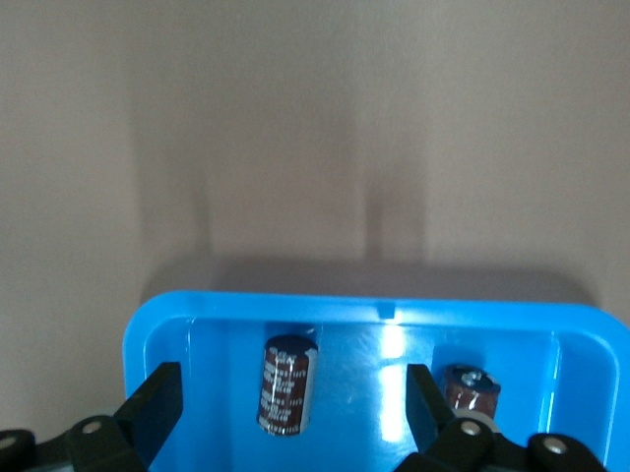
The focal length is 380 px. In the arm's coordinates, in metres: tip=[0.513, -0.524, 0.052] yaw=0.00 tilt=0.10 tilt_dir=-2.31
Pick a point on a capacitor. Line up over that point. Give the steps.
Capacitor: at (289, 366)
Spot straight below the gripper: (302, 349)
Offset right in the picture ~ -0.006 m
Offset up in the picture ~ -0.006 m
Picture right, in the arm's axes = (cos(yaw), sin(yaw)) = (cos(0.00), sin(0.00)) = (1.000, 0.000)
Picture up, in the arm's axes = (-sin(yaw), cos(yaw)) = (0.000, 1.000)
Move = offset right * picture right + offset up * picture up = -0.006 * (1.000, 0.000) + (-0.006) * (0.000, 1.000) = (-0.006, -0.006) m
Target = tip + move = (0.513, -0.524) + (-0.006, -0.006) = (0.507, -0.530) m
Distance to move = sqrt((-0.006)**2 + (-0.006)**2) = 0.008 m
Lined up before moving (within 0.02 m)? 0.008 < 0.02, so yes
